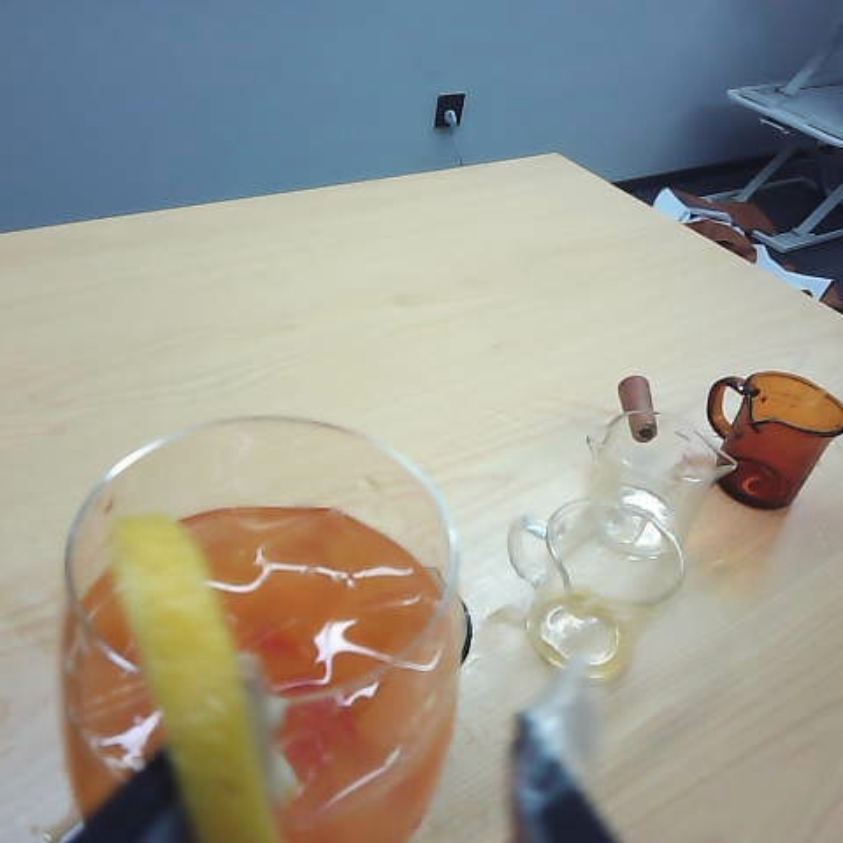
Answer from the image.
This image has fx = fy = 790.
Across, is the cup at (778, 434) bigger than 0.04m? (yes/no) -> yes
